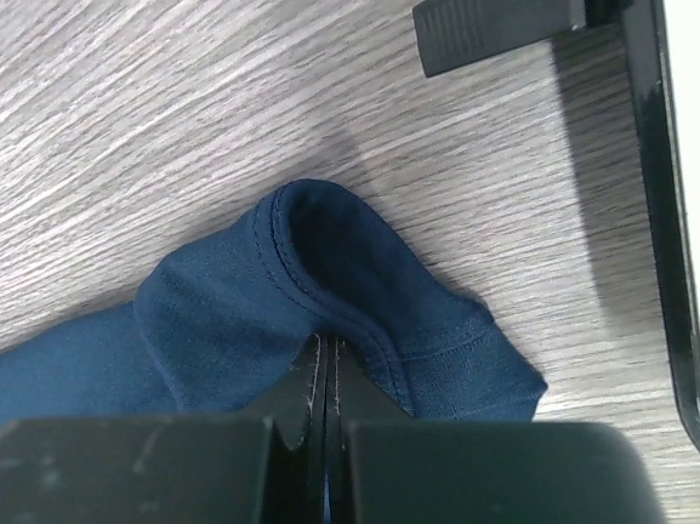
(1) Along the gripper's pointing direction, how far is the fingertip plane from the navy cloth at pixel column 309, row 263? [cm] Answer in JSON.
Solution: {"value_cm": 1.2}
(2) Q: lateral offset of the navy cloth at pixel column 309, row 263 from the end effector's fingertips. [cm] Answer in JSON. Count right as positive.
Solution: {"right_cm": -0.5}
